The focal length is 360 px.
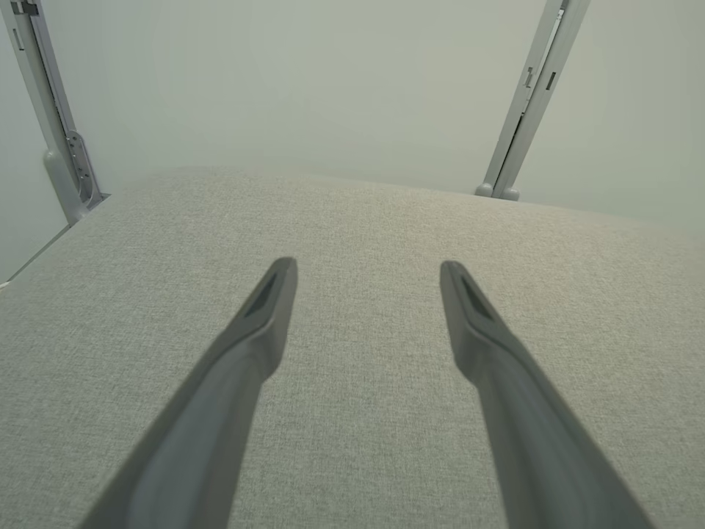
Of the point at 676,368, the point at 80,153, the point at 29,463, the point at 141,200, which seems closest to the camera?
the point at 29,463

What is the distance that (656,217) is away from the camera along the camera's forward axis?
872mm

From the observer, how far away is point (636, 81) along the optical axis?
2.274 feet

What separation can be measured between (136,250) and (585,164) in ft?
2.999

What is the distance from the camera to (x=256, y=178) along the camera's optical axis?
0.474 metres

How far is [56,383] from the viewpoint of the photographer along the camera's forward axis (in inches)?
9.07

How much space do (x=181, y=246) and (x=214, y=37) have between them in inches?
22.61

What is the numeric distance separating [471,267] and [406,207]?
12.6 centimetres

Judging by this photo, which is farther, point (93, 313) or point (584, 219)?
point (584, 219)

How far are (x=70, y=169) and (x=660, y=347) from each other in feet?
3.377

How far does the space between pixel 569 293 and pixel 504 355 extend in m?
0.323

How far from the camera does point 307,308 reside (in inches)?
11.55

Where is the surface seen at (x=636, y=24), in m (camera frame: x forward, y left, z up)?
(0.632, -0.542, 0.458)

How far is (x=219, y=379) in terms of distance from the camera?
0.220 feet

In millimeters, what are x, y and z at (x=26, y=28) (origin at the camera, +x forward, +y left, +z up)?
(664, 652, 472)

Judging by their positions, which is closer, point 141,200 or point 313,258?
point 313,258

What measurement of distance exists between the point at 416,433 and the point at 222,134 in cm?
79.3

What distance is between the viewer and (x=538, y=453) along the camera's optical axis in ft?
0.188

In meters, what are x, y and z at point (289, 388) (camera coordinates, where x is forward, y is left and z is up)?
(0.243, 0.042, -0.083)

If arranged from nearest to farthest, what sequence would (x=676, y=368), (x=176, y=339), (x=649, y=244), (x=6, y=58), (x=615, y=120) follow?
1. (x=176, y=339)
2. (x=676, y=368)
3. (x=649, y=244)
4. (x=6, y=58)
5. (x=615, y=120)

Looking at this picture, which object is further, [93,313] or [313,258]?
[313,258]

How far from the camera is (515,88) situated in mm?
724

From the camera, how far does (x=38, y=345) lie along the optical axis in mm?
250
